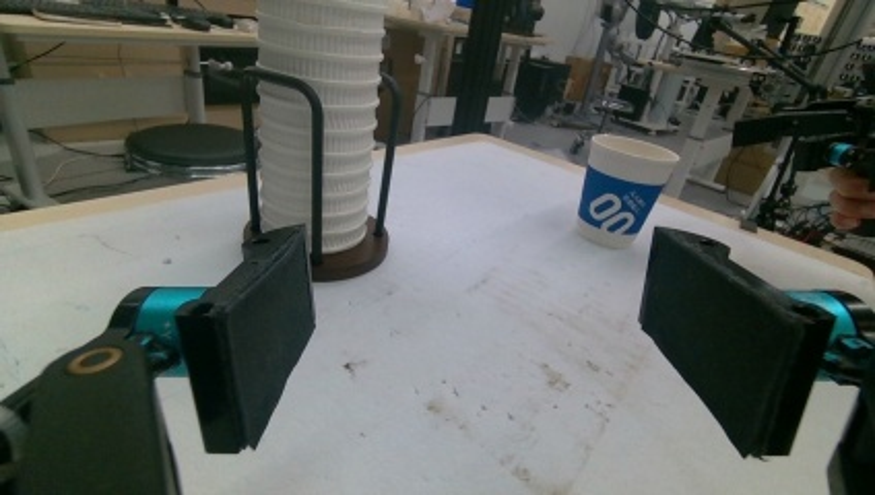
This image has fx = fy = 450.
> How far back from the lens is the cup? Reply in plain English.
383mm, roughly.
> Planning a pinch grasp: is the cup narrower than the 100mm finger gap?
yes
